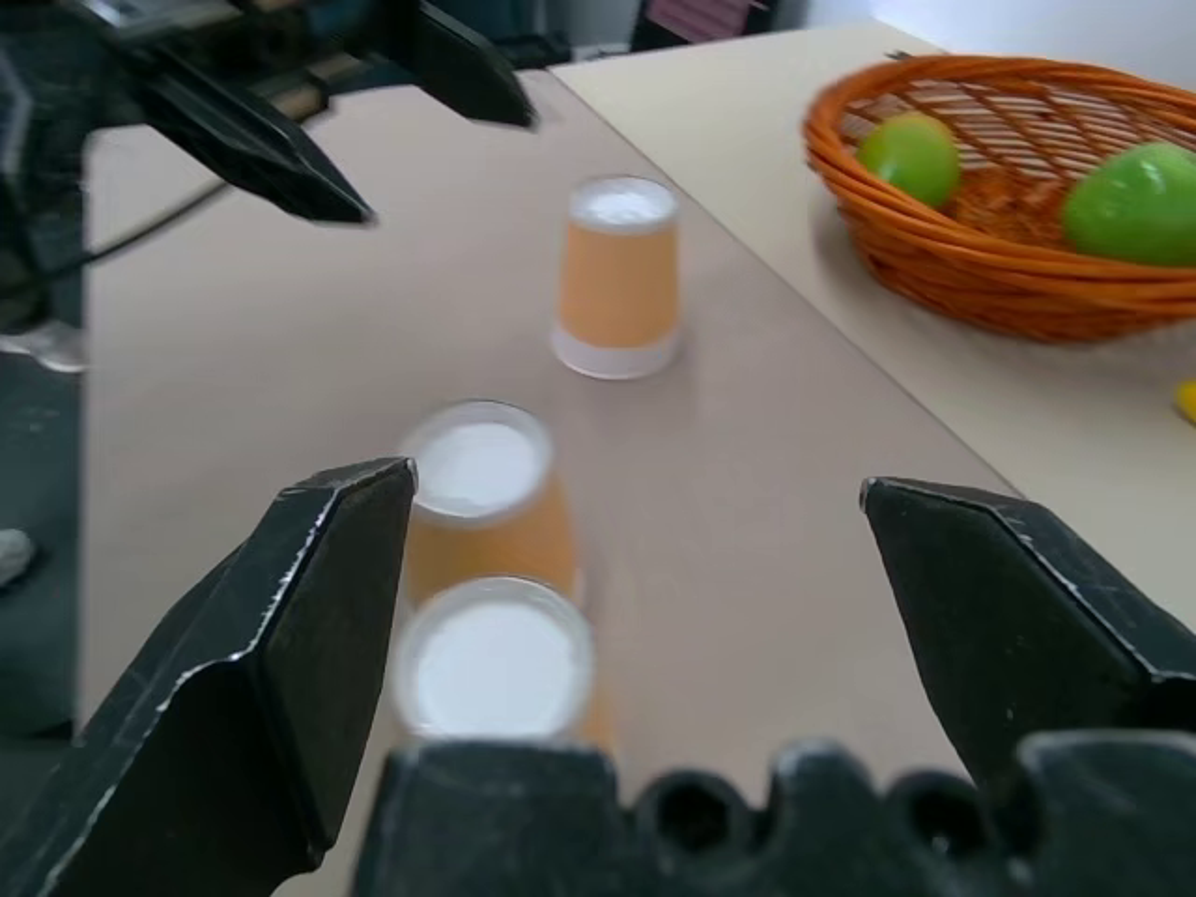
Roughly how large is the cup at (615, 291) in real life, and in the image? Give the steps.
Physical size: about 9.8 cm
Endpoints: (615, 178), (615, 378)
Apparent size = 378 - 178 = 200 px
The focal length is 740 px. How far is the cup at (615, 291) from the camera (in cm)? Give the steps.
Depth = focal length * physical size / apparent size = 740 * 9.8 / 200 = 36.3 cm
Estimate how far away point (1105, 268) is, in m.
0.336
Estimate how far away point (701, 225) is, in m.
0.501
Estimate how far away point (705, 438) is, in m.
0.360
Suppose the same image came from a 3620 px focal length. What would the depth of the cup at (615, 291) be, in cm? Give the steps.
Depth = focal length * physical size / apparent size = 3620 * 9.8 / 200 = 177.4 cm
